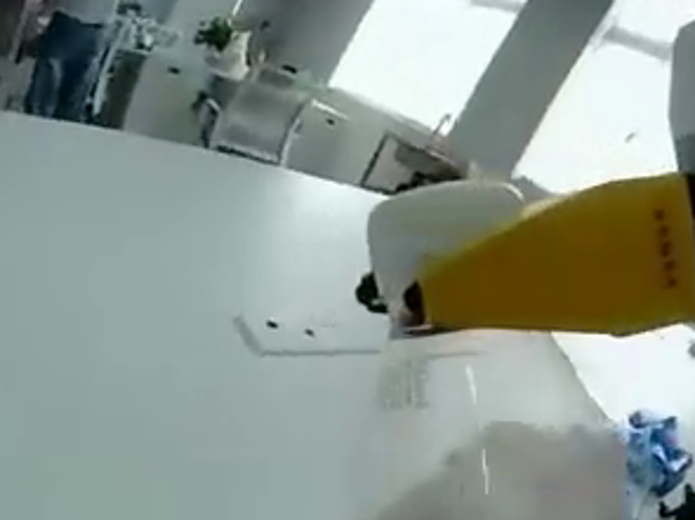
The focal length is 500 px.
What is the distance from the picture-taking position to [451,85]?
11.227 ft

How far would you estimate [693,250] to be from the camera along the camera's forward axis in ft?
0.226

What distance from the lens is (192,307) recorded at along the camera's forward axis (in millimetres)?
385

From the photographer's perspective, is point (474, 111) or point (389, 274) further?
point (474, 111)

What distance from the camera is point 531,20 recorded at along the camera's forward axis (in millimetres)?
2907

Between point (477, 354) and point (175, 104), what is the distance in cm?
309.3

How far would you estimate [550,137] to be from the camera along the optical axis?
2776 mm

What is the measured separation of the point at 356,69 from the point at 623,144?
2551mm

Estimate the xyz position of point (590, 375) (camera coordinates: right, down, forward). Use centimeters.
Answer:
(32.6, 15.5, 60.1)

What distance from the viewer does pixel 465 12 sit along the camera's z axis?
343.7 cm

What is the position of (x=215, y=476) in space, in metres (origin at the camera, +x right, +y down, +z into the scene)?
(-0.075, 0.106, 0.236)

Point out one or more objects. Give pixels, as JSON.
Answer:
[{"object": "white table", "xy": [24, 391]}]

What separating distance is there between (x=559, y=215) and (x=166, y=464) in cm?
23.1

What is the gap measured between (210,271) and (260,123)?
8.325 ft

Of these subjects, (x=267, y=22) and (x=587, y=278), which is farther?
(x=267, y=22)

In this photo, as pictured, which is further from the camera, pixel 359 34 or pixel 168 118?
pixel 359 34

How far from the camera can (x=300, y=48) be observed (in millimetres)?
4872

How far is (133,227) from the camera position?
0.474 meters
